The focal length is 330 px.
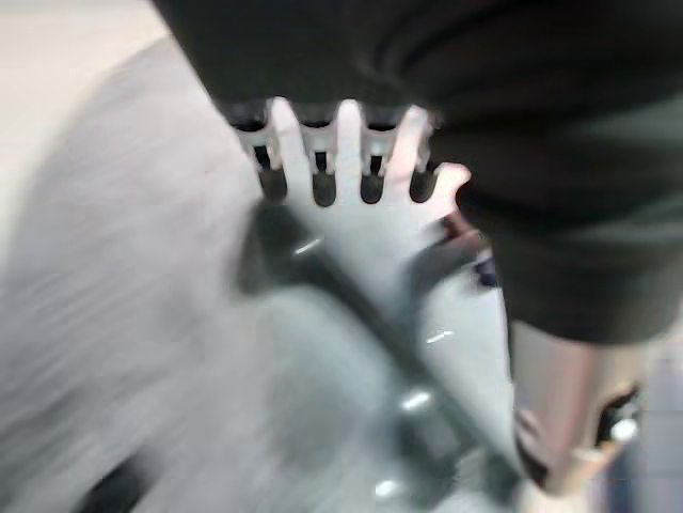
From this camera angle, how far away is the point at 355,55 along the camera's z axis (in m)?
0.06

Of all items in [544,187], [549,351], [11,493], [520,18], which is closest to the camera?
[520,18]

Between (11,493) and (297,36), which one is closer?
(297,36)

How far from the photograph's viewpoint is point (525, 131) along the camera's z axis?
61mm

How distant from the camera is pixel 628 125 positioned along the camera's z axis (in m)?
0.05

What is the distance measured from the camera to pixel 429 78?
0.194ft

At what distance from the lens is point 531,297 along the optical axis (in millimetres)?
92

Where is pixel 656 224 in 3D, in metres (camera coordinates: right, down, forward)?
(0.058, -0.010, 0.062)

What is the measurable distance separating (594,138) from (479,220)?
0.03 meters

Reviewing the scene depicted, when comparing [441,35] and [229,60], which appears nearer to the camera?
[441,35]

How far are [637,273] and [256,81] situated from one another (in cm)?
9.7

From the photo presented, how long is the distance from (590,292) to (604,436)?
0.17 m

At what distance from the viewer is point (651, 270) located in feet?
0.23

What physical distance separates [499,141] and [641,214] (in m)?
0.03

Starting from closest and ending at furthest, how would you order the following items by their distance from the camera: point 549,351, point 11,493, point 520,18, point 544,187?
point 520,18 → point 544,187 → point 549,351 → point 11,493

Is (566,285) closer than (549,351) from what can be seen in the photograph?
Yes

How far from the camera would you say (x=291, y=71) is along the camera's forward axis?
76mm

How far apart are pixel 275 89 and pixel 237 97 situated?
1.2cm

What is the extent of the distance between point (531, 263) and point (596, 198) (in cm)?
2.3

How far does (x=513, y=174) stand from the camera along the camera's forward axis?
68mm

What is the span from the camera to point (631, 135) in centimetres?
5.3

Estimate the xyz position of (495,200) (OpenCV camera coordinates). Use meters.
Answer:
(0.033, -0.017, 0.076)

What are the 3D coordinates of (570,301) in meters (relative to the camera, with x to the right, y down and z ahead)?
(0.057, 0.007, 0.087)
